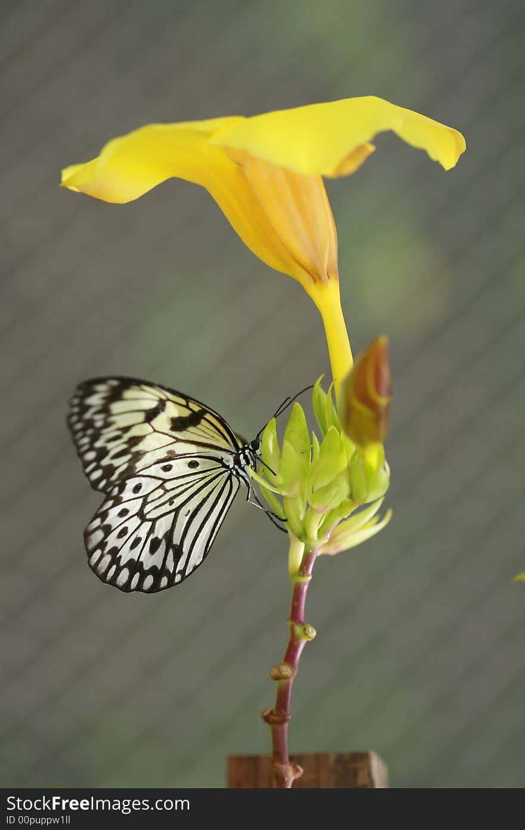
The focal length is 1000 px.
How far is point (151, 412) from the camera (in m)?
0.35
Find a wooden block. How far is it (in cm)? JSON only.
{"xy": [312, 771], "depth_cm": 35.2}
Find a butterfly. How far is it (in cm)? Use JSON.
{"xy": [156, 479], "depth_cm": 34.8}
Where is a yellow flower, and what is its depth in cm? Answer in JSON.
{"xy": [271, 179], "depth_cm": 29.4}
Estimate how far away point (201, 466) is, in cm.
36.5
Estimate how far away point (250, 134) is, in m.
0.26
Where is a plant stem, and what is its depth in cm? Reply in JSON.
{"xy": [290, 670], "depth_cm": 27.7}
